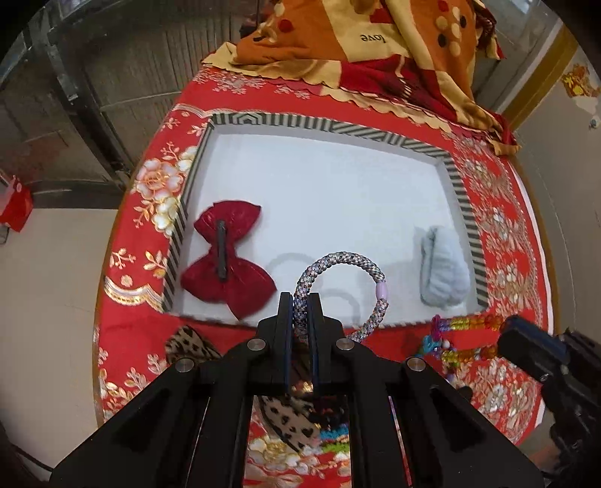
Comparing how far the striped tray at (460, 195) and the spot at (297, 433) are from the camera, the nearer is the spot at (297, 433).
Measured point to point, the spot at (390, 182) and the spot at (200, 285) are twenty-four centimetres apart.
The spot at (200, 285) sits nineteen centimetres from the camera.
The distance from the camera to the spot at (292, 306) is eleven centimetres.
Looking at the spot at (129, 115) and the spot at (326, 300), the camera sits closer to the spot at (326, 300).
